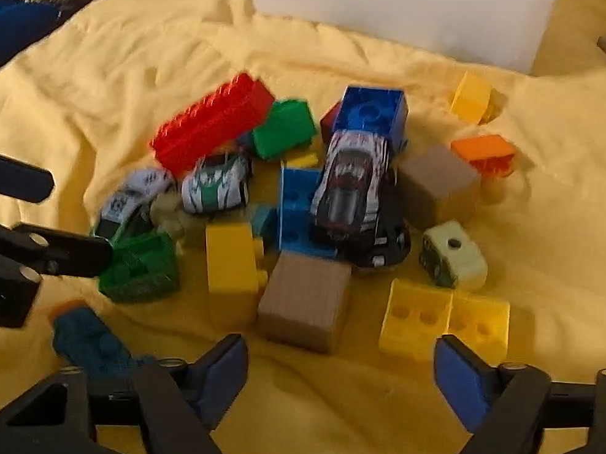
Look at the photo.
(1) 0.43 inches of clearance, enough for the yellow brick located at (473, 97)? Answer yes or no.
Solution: no
